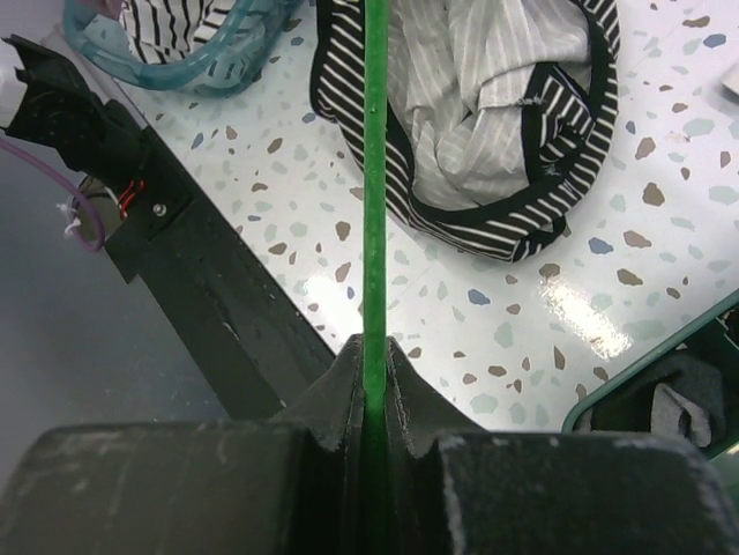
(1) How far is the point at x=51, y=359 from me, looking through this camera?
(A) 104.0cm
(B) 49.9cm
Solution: B
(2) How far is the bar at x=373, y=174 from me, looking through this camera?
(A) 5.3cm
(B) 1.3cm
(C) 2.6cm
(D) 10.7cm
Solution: D
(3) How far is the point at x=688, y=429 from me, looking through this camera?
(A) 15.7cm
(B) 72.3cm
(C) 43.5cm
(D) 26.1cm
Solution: D
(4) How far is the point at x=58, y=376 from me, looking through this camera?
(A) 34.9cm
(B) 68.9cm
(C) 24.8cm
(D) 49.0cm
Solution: D
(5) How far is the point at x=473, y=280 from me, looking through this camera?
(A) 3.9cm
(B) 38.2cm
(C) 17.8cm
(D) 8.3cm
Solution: B
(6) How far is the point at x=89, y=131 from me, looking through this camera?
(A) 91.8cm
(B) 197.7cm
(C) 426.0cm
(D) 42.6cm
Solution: D
